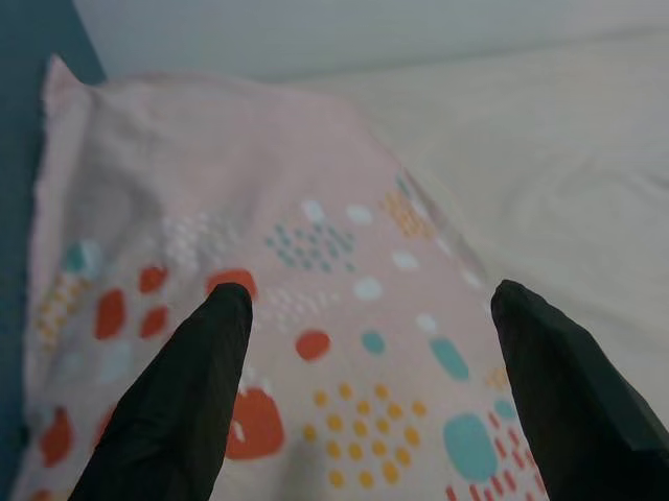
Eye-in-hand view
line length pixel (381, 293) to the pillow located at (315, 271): 4.2 cm
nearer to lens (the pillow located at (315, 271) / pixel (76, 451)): pixel (76, 451)
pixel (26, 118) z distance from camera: 38.4 cm
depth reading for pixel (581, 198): 52.6 cm
